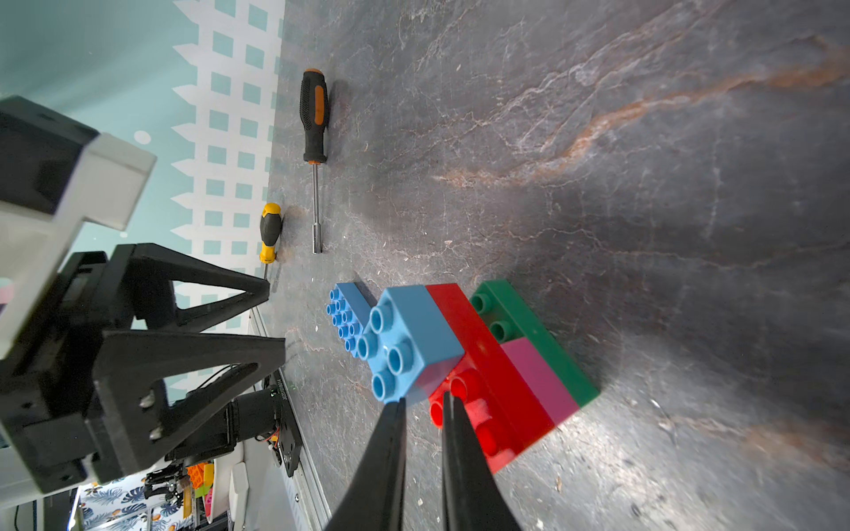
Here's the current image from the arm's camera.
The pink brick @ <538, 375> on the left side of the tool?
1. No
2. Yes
1

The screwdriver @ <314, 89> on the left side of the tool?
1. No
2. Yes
2

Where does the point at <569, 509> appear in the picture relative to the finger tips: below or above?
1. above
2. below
2

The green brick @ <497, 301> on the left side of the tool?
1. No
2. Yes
1

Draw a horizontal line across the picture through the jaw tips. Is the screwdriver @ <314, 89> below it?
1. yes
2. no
2

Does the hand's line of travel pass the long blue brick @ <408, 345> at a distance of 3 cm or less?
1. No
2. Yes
2

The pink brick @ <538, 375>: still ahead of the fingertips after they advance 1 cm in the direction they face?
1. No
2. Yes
2

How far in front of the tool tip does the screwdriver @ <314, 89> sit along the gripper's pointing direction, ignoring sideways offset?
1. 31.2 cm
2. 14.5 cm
1

